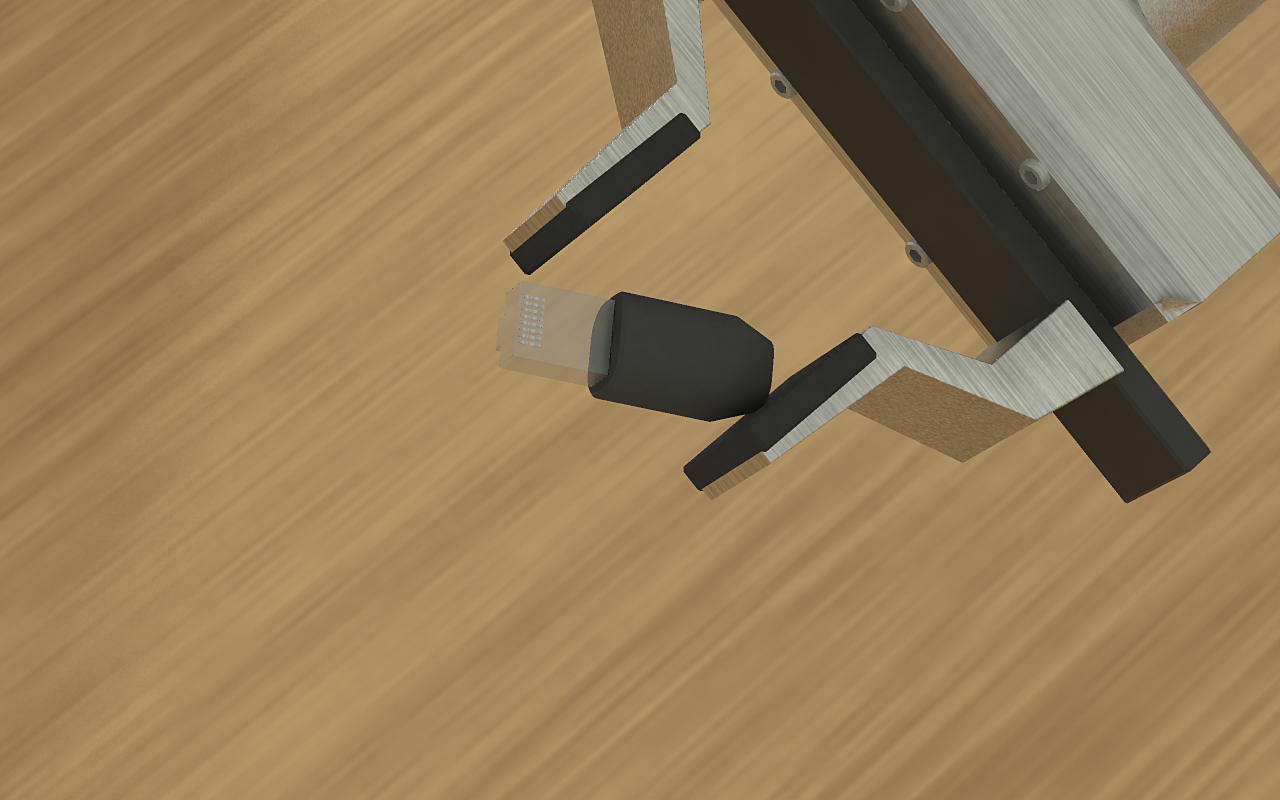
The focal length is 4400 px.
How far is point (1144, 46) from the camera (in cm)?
66.1
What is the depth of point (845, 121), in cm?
67.4
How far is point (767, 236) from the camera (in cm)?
80.1
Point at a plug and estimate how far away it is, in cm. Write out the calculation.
Pixel: (637, 350)
Opposite edges: (498, 321), (771, 378)
Apparent size = √((771 − 498)² + (378 − 321)²) = 279 px
Real size ≈ 4.1 cm
Distance from the camera = focal length × real size ÷ apparent size = 4400 × 4.1 ÷ 279 = 64.7 cm
